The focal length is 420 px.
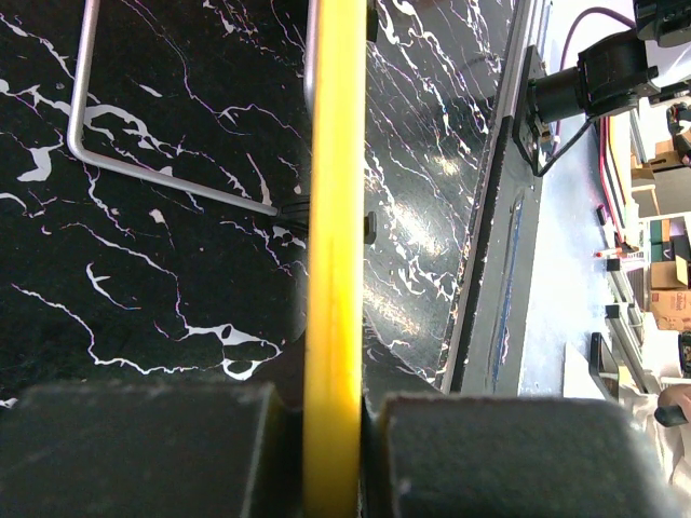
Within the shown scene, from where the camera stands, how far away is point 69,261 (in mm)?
166

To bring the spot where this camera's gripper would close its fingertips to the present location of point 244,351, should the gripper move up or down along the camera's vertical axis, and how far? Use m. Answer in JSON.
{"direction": "down", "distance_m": 0.027}

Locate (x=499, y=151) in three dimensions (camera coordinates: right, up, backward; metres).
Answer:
(0.187, 0.137, -0.514)

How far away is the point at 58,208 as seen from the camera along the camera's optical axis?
16.5cm

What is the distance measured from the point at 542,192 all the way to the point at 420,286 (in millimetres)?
357

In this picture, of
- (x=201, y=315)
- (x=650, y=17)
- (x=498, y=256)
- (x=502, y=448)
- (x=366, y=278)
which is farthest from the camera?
(x=498, y=256)

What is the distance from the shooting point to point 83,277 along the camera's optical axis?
16.9cm

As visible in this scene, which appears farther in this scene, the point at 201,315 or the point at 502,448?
the point at 201,315

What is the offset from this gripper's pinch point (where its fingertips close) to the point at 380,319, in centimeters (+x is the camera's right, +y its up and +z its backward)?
(2.6, -2.2, -15.9)

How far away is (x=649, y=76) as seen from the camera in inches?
18.36

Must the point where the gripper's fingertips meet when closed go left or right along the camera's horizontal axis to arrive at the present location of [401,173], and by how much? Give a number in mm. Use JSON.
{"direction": "right", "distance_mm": 46}

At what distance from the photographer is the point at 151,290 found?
189 mm

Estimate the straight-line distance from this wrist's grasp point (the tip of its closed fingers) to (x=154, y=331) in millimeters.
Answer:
93

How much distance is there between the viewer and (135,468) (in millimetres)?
30

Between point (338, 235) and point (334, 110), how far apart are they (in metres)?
0.022

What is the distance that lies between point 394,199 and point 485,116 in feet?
0.753

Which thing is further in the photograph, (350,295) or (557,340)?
(557,340)

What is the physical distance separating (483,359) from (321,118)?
39.3 centimetres

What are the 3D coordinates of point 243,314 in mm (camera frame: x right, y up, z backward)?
(-55, -27, -223)

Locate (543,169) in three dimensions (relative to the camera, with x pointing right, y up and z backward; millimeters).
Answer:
(253, 120, -539)

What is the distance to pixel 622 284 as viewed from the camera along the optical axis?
92.1 cm

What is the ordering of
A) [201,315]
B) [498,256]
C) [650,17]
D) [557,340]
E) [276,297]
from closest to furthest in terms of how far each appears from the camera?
[201,315]
[276,297]
[650,17]
[498,256]
[557,340]

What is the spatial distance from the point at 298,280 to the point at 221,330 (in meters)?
0.059

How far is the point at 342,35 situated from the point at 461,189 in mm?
369

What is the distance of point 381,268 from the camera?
0.315 metres

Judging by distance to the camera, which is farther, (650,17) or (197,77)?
(650,17)

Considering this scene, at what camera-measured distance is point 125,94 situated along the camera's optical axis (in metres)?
0.188
